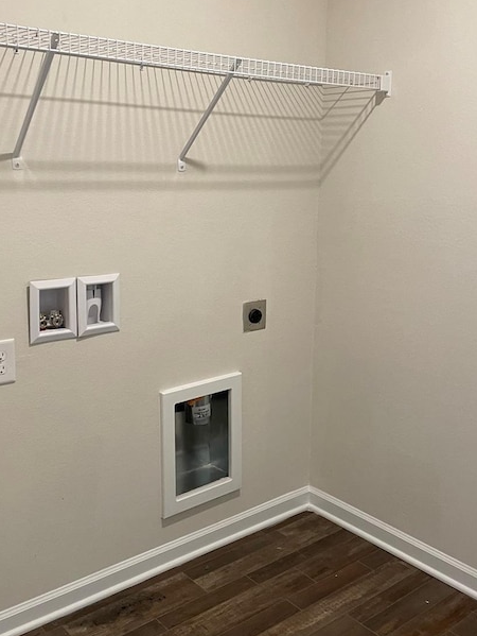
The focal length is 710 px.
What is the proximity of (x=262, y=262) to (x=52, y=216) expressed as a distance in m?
0.89

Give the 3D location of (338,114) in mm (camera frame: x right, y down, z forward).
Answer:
(389, -790, 2738)

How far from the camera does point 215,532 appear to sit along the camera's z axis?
9.11 feet

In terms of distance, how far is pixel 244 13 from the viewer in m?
2.46

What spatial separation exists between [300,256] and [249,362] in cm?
47

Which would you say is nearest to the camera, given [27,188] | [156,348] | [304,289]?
[27,188]

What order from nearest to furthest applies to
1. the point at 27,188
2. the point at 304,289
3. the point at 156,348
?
the point at 27,188 → the point at 156,348 → the point at 304,289

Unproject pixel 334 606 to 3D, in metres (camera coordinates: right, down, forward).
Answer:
(0.32, 0.97, 2.43)

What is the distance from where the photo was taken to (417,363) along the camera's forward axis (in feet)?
8.51

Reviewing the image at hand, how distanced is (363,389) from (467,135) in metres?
1.04

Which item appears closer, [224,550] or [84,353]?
[84,353]

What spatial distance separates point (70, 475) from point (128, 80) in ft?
4.18

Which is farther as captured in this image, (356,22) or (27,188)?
(356,22)

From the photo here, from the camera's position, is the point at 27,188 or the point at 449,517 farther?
the point at 449,517

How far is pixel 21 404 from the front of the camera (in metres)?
2.16

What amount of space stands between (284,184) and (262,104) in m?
0.32

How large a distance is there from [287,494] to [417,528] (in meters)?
0.58

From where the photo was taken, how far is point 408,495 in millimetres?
2693

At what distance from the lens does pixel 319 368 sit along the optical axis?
2.98 metres

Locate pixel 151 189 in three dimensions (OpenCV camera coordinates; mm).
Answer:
(-289, -424, 2332)

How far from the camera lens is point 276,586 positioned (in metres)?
2.54

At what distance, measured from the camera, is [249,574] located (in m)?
2.61

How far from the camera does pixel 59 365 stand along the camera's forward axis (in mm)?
2219
